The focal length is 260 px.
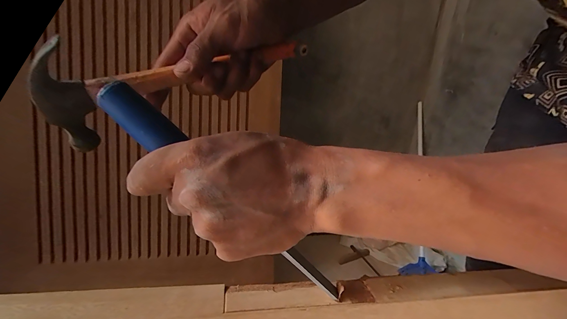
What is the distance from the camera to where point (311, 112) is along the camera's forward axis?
1178 mm

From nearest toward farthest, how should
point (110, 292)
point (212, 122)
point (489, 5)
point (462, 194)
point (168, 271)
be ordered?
point (462, 194) < point (110, 292) < point (212, 122) < point (168, 271) < point (489, 5)

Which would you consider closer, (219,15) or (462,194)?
(462,194)

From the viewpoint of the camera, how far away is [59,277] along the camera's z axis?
0.693 meters

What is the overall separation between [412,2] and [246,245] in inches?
53.73

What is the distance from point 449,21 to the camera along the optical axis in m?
1.133

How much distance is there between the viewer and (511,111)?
1.195ft

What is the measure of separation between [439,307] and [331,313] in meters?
0.103

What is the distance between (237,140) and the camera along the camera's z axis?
164mm

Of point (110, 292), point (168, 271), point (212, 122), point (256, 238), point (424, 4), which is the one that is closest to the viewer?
point (256, 238)

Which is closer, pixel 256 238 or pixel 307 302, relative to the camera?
pixel 256 238

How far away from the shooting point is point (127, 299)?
0.191 meters

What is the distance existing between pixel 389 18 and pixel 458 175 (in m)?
1.250

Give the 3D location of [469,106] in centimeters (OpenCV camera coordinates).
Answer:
(75.7, -21.8, 105.1)

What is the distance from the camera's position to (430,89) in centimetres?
127.4

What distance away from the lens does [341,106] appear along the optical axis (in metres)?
1.235

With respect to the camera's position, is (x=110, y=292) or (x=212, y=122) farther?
(x=212, y=122)

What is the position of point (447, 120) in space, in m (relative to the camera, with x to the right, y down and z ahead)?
(0.735, -0.177, 1.155)

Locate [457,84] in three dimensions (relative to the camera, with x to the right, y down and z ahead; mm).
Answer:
(747, -323, 1102)

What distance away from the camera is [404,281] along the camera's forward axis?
242 millimetres

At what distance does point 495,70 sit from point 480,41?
14.7cm

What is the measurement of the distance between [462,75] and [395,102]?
0.290 metres

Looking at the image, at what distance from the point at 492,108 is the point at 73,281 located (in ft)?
4.816
